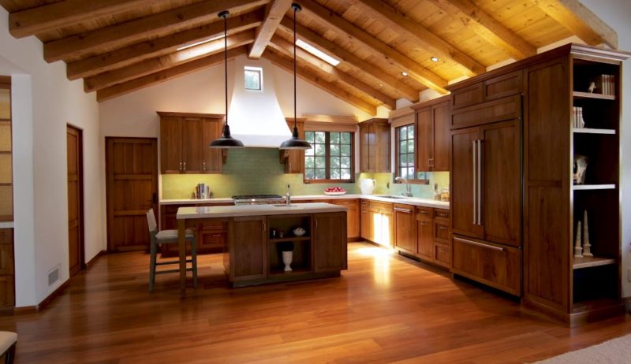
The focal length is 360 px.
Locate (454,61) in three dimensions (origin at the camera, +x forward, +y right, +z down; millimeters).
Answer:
(4926, 1881, -1625)

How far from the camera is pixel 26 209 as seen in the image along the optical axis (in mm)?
3654

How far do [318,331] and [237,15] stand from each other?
4445 millimetres

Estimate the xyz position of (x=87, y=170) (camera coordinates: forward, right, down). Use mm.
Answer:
(5645, -3522, -177)

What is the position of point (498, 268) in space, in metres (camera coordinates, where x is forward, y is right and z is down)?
(3.94, 1.97, 0.93)

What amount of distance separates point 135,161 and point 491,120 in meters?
5.83

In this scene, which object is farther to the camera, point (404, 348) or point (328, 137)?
point (328, 137)

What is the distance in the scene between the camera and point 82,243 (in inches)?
213

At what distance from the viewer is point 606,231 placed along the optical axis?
3.60 metres

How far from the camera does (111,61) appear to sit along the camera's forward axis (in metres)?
4.84

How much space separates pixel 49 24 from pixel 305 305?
11.9 feet

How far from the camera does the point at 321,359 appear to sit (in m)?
2.70

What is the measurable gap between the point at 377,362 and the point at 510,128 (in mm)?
2672

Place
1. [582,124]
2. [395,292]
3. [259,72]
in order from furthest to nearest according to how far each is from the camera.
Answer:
[259,72]
[395,292]
[582,124]

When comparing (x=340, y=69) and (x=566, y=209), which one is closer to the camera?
(x=566, y=209)

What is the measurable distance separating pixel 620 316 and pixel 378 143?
15.2 feet

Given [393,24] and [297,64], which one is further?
[297,64]

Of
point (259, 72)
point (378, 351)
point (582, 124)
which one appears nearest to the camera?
point (378, 351)

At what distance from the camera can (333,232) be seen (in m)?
4.76

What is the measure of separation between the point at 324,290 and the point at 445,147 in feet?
8.95

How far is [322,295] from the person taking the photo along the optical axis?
4.11 m

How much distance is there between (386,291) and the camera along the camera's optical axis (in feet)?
13.9

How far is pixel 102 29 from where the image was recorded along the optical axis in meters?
4.17
